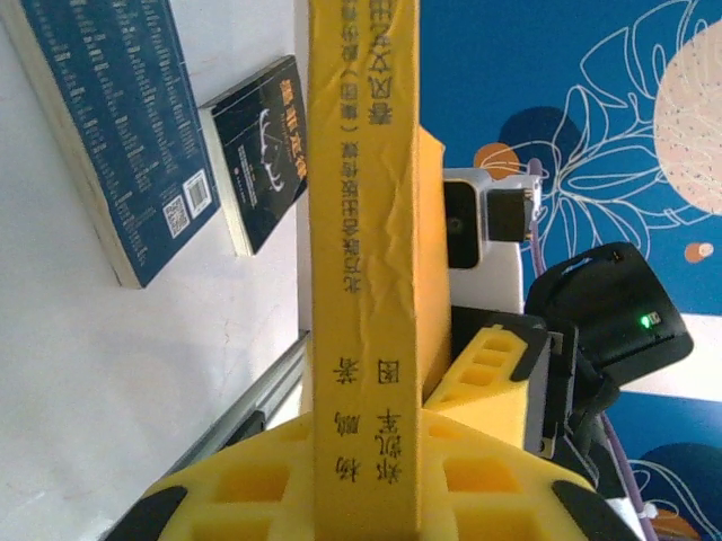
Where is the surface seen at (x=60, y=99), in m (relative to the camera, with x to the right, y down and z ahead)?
(-0.155, -0.088, 0.226)

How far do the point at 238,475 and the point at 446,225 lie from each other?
150mm

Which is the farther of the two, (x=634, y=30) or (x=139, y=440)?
(x=634, y=30)

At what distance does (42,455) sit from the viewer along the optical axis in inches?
9.51

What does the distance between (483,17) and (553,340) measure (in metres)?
0.520

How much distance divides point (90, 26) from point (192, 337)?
0.765ft

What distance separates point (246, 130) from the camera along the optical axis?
416mm

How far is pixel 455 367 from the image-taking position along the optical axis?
0.146m

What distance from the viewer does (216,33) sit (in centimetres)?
37.8

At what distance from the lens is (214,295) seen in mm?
405

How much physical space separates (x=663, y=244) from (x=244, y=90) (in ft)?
1.813

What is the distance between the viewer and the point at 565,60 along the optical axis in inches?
21.87

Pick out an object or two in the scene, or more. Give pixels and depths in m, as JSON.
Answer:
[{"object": "dark book", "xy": [271, 147], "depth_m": 0.468}, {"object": "blue book", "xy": [113, 124], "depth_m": 0.260}]

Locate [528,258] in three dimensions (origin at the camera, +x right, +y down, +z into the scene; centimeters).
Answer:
(23.4, -1.6, 62.2)

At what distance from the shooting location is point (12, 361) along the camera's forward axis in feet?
0.727

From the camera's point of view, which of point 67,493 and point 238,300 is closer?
point 67,493

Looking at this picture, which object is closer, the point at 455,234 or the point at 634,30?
the point at 455,234

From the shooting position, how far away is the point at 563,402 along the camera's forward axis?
18.7cm
